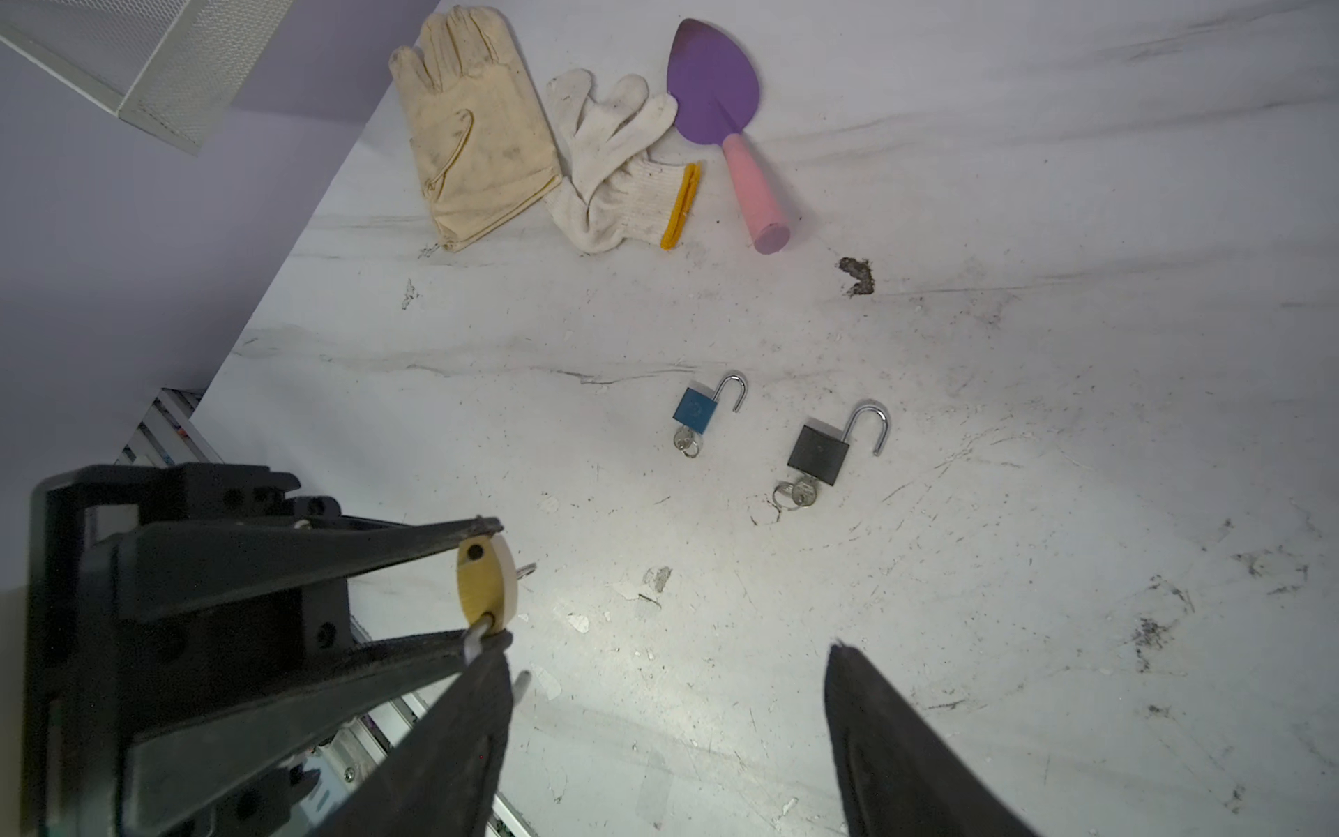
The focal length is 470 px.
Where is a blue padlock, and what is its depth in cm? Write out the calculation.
Pixel: (696, 409)
Edges: (673, 441), (738, 372)
Span in the image = √((738 − 673)² + (441 − 372)²) = 95 px
Physical span ≈ 6.6 cm
Distance = focal length × physical span ÷ span in the image = 470 × 6.6 ÷ 95 = 32.7 cm
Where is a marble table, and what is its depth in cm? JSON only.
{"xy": [1015, 579], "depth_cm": 27.7}
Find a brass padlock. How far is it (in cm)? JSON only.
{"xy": [485, 590], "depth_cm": 12.8}
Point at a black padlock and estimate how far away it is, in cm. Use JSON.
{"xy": [818, 452], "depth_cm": 30.9}
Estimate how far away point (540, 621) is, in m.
0.353
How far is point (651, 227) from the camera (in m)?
0.376
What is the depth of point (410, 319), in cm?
44.0
